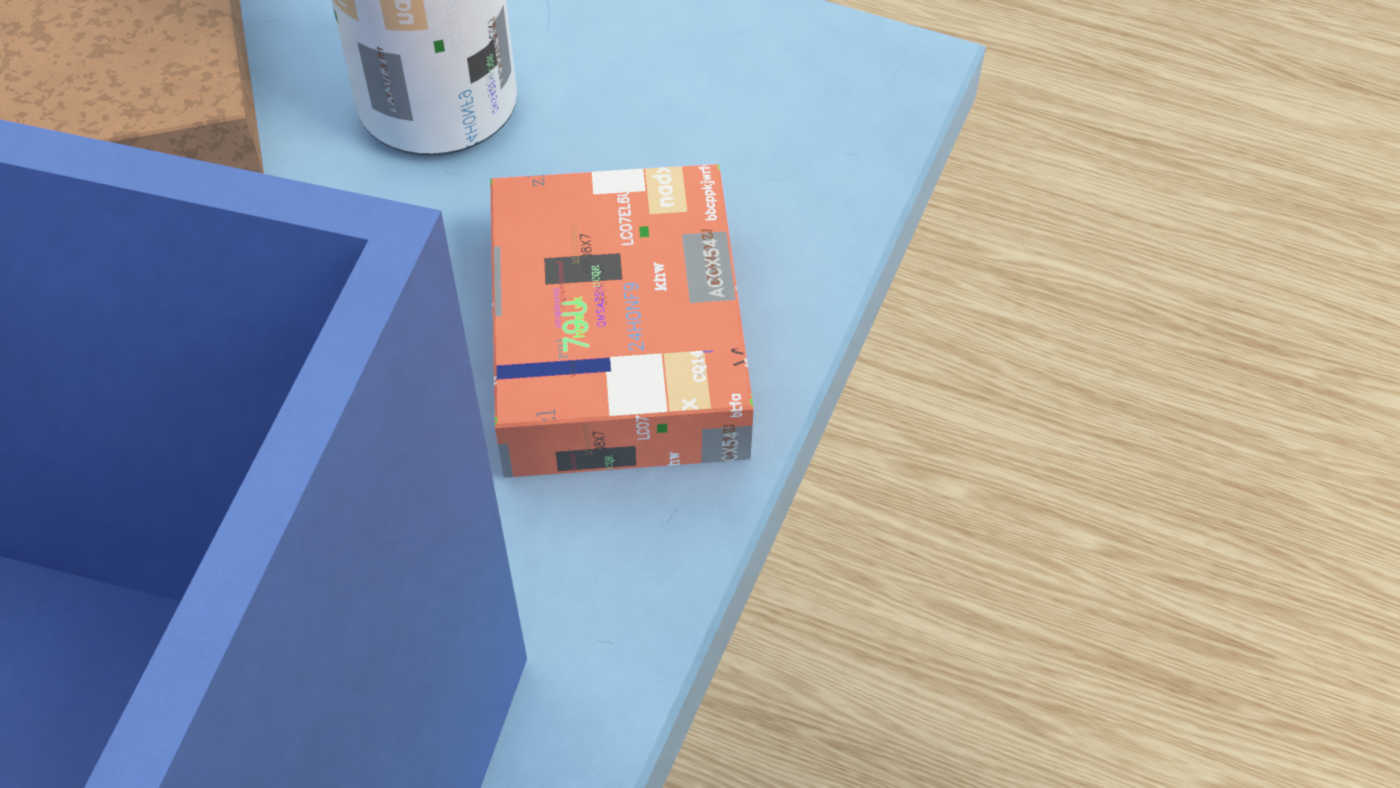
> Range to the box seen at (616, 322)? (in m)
0.424
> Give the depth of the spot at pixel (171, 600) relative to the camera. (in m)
0.397
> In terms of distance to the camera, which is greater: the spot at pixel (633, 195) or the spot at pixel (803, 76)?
spot at pixel (803, 76)
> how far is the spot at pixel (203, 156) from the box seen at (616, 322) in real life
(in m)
0.152
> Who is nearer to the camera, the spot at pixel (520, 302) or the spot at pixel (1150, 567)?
spot at pixel (520, 302)
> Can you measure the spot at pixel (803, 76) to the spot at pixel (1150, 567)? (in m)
0.863
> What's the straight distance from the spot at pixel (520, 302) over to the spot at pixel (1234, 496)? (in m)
1.029
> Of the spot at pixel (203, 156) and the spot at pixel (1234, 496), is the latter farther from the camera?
yes
